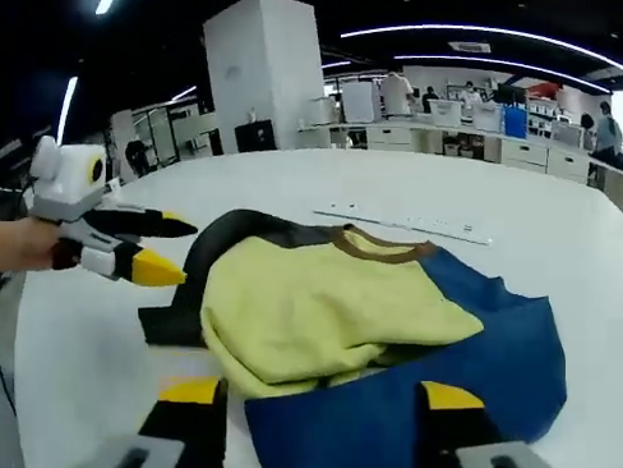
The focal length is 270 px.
Input: The strip at [409, 223] closer than the point at [446, 173]?
1) No
2) Yes
Output: 2
Input: The point at [451, 73] closer than the point at [340, 65]?
1) Yes
2) No
Output: 1
Input: The point at [318, 131] closer than the point at [439, 79]?
1) No
2) Yes
Output: 2
Input: The point at [281, 127] closer than the point at [134, 134]?
1) Yes
2) No
Output: 1
